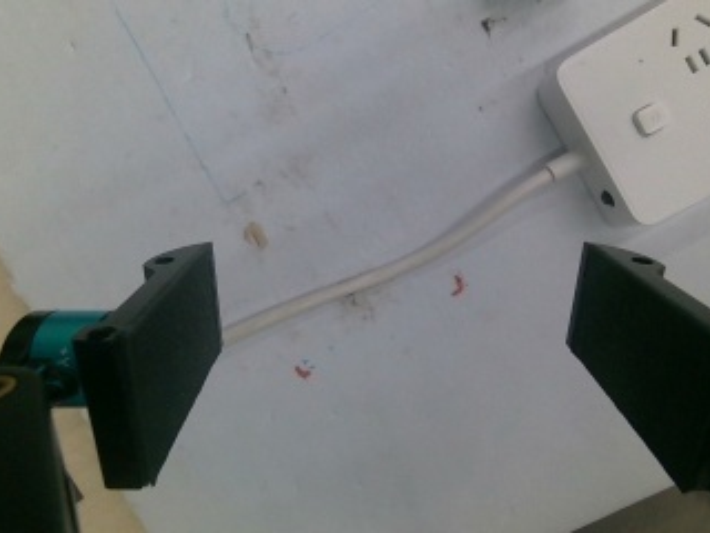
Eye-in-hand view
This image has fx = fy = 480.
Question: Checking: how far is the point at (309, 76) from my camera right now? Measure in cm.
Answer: 25.9cm.

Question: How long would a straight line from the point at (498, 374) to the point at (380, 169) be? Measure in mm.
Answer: 125mm.

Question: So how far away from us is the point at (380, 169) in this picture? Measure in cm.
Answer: 25.7cm.

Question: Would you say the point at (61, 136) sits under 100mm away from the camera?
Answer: No.

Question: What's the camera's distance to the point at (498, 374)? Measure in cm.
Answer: 25.5cm.

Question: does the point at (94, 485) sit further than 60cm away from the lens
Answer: No.

